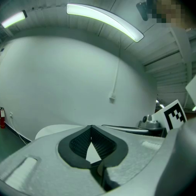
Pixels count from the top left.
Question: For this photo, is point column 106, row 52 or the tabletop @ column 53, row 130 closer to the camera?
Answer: The tabletop @ column 53, row 130 is closer.

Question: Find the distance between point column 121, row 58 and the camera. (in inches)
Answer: Point column 121, row 58 sits about 45.0 inches away.

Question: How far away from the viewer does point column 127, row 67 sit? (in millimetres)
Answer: Maybe 1186 millimetres.

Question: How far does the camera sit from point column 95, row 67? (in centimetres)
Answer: It's 91.7 centimetres away.

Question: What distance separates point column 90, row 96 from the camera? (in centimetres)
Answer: It's 87.5 centimetres away.

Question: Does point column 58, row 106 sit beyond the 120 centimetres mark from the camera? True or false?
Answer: False.

